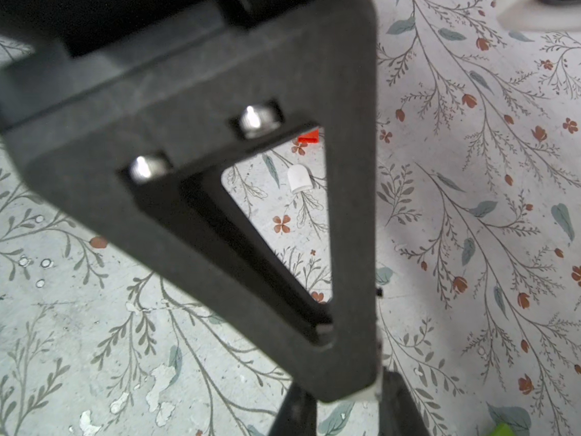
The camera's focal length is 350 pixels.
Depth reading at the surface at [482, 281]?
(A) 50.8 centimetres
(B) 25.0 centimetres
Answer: (B)
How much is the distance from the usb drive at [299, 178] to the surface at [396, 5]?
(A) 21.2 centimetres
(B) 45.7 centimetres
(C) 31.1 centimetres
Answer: (A)
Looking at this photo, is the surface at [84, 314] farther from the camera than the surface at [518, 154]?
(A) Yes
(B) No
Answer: (B)
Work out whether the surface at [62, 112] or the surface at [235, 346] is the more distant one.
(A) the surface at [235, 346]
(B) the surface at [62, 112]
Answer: (A)
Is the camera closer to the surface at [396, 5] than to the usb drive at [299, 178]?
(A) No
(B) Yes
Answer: (A)
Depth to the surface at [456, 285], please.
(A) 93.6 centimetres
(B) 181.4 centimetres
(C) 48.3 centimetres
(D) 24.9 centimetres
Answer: (D)
